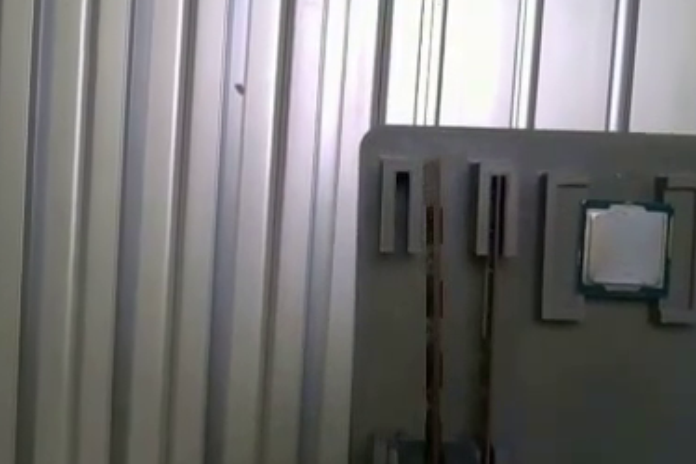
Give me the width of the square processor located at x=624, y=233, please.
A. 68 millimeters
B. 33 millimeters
B. 33 millimeters
